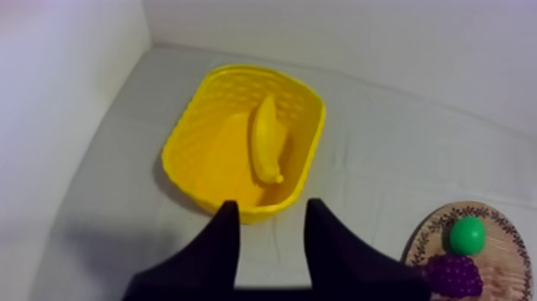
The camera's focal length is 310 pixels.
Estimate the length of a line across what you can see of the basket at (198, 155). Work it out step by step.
True span ≈ 19.6 cm
Edge pixels: (179, 120), (311, 165)
Apparent span = √((311 − 179)² + (165 − 120)²) = 139 px
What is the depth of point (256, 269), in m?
0.447
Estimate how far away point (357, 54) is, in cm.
58.9
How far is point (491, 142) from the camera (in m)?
0.590
